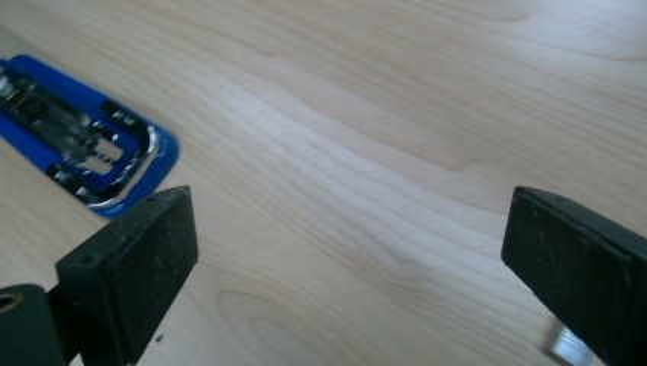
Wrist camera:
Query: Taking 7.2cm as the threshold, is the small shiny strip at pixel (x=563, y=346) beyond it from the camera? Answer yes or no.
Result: Yes
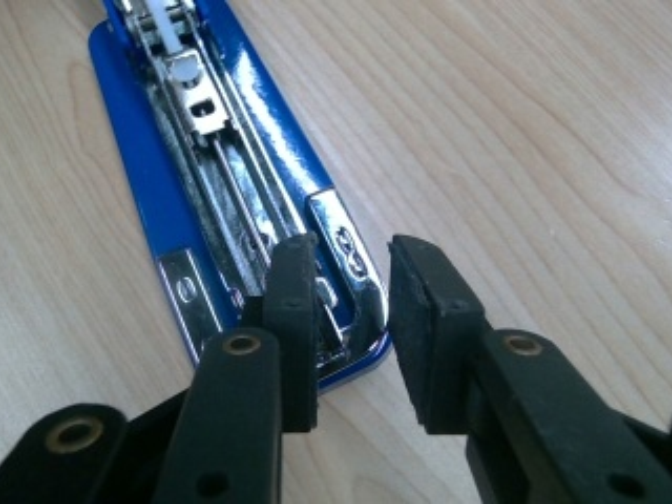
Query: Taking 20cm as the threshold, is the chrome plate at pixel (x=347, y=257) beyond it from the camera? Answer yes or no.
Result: No
